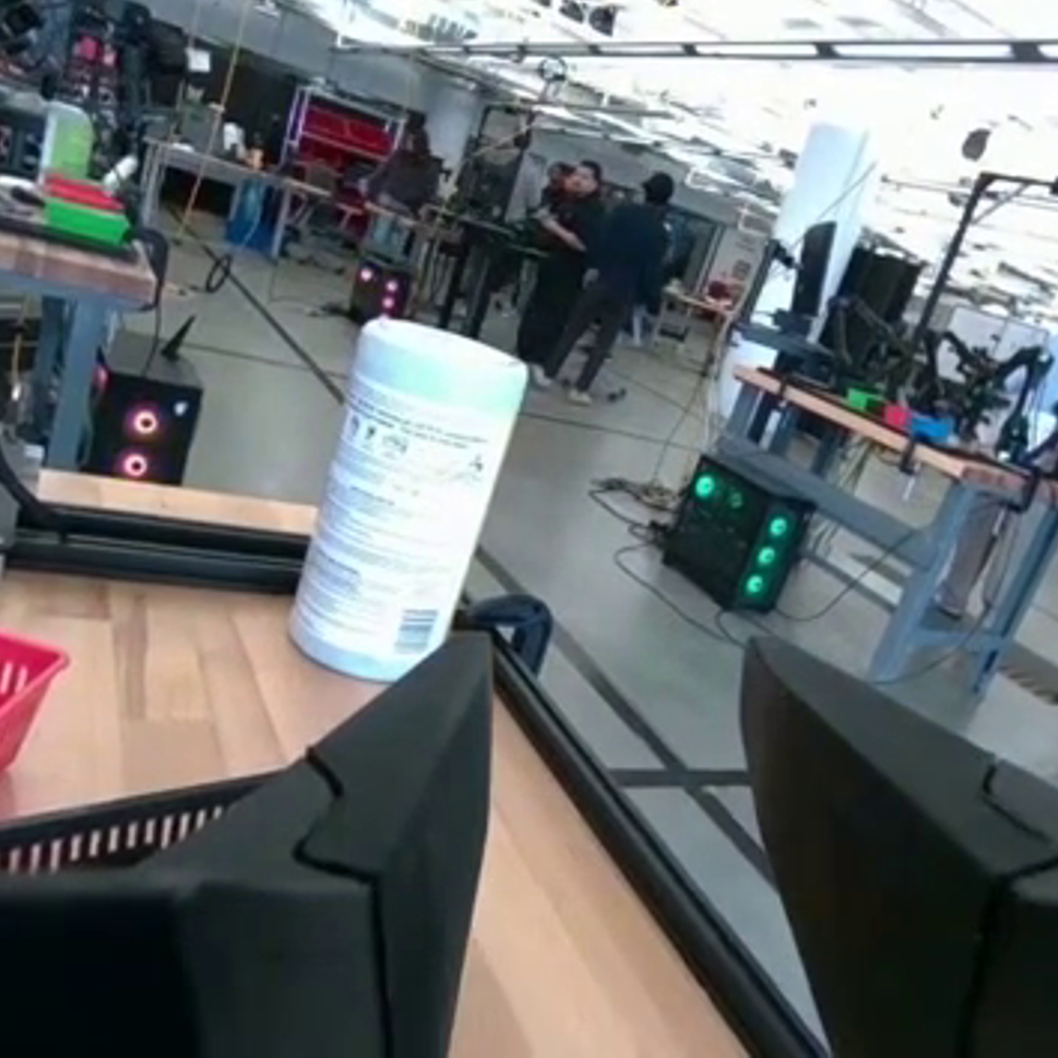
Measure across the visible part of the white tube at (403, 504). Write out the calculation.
Actual size ≈ 9.6 cm
Endpoints: (330, 481), (478, 528)
Size in the image = √((478 − 330)² + (528 − 481)²) = 155 px
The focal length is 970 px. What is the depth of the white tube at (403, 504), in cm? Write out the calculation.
Distance = focal length × actual size / size in the image = 970 × 9.6 / 155 = 60.1 cm
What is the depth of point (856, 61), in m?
4.576
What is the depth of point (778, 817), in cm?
9.4
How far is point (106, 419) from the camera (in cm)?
230.2
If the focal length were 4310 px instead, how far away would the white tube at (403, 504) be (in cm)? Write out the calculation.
Distance = focal length × actual size / size in the image = 4310 × 9.6 / 155 = 266.9 cm
